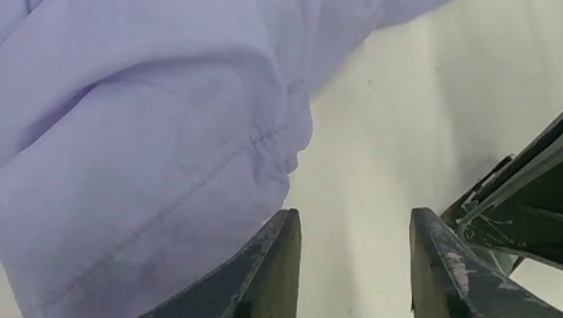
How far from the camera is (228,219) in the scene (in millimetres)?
170

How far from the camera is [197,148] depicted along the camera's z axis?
0.17 metres

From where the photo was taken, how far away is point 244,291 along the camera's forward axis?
9.2 cm

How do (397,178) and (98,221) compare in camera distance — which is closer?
(98,221)

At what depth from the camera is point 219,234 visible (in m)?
0.17

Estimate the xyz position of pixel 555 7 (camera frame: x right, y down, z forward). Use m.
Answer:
(0.176, -0.098, 0.349)

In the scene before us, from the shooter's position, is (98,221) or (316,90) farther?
(316,90)

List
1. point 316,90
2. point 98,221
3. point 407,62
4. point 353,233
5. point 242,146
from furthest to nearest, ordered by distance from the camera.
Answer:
point 407,62 > point 316,90 > point 353,233 > point 242,146 > point 98,221

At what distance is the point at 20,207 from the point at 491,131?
8.89 inches

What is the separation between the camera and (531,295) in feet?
0.28

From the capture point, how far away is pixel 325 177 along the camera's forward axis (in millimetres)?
254

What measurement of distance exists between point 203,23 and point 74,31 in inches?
1.45

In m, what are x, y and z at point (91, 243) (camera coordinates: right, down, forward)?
(-0.047, 0.021, 0.154)

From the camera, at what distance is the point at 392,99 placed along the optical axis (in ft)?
0.92

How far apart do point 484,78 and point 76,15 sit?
21.5cm

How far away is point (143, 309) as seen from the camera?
15.8cm

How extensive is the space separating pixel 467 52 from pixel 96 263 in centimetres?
23.1

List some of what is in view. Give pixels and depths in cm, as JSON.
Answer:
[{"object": "purple cloth", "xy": [121, 27], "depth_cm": 16.9}]
